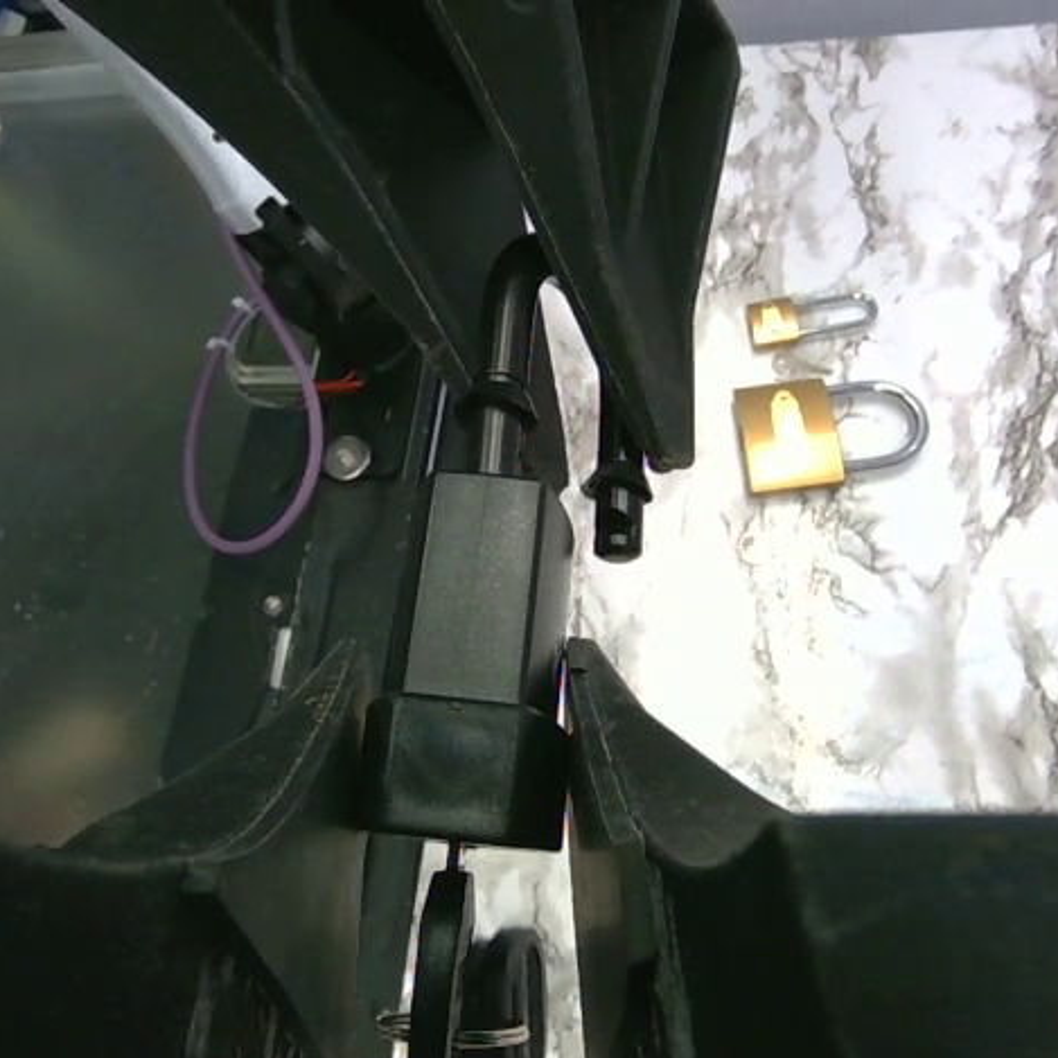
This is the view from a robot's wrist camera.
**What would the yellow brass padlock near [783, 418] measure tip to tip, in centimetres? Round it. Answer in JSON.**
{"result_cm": 10}

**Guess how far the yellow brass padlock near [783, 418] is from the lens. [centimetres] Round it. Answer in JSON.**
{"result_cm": 49}

